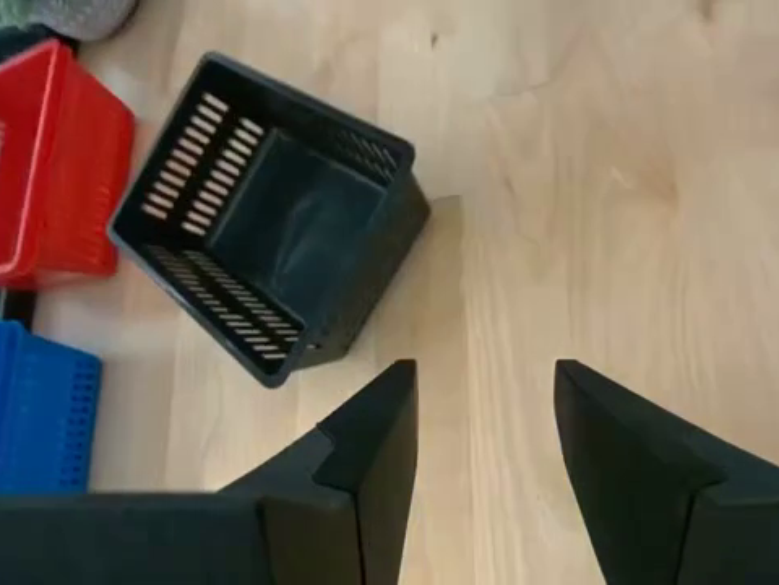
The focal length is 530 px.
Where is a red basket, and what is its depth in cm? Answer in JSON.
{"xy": [38, 161], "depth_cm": 30.6}
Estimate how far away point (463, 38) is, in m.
0.267
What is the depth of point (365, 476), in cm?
6.3
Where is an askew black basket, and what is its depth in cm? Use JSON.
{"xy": [273, 213], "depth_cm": 29.9}
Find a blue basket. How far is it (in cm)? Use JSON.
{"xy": [5, 387], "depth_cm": 28.1}
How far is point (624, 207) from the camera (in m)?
0.214
